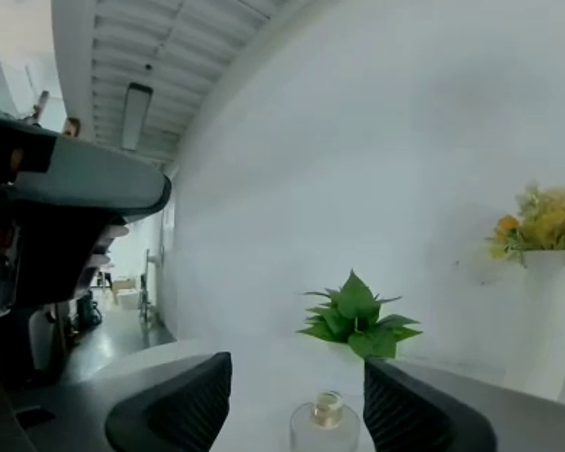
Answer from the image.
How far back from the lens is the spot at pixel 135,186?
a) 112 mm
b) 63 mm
a
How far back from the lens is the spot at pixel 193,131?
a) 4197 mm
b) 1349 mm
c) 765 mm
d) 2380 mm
d
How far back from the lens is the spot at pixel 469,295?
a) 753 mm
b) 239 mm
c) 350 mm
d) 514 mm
c
